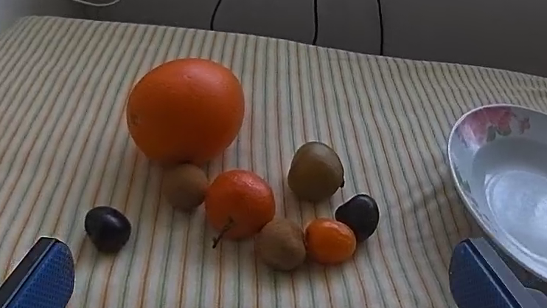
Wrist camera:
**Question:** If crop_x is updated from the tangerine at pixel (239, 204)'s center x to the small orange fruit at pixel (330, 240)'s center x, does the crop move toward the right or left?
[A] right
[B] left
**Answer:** [A]

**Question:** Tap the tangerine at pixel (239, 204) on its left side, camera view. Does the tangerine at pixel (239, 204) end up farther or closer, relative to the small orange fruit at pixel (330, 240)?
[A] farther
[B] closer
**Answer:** [B]

